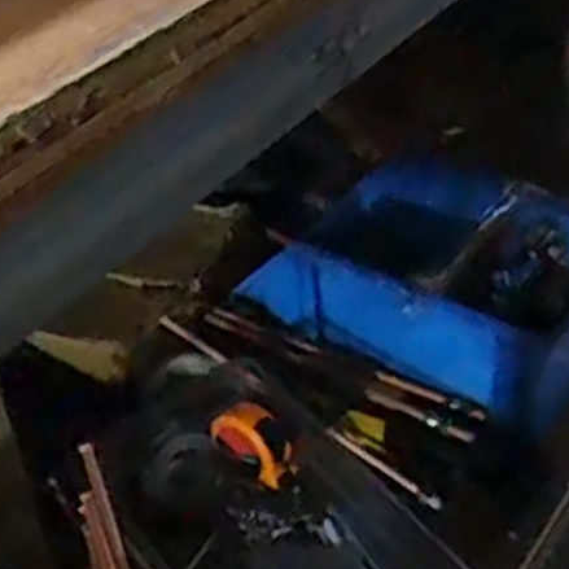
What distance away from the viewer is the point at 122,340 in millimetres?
977

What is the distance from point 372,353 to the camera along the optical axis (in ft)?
3.10

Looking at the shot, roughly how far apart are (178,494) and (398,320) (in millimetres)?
237

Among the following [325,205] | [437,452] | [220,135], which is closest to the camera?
[220,135]

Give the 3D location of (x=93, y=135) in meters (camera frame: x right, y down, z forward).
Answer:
(-0.034, -0.027, 0.190)

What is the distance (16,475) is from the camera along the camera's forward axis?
2.737 ft

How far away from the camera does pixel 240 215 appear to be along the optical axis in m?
1.05

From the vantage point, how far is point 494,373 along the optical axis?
2.892 feet

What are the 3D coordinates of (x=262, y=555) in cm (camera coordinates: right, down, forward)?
(-1.7, 20.8, 79.1)

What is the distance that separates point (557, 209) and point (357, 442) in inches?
11.61

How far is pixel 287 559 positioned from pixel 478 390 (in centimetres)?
23.2

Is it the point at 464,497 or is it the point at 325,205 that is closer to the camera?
the point at 464,497

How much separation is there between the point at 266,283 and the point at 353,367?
0.12 m

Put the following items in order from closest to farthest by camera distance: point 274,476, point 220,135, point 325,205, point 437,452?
point 220,135
point 274,476
point 437,452
point 325,205

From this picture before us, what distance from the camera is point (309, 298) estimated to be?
0.96 metres

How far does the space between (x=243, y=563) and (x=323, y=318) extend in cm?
26.6

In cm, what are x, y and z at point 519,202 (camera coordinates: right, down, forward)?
(22.7, -7.9, 99.4)

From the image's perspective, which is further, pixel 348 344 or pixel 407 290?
pixel 348 344

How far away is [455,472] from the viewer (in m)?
0.90

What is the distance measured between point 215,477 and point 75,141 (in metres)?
0.69

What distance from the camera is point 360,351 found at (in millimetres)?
954

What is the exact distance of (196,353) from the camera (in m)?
0.95

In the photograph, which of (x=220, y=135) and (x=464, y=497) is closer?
(x=220, y=135)
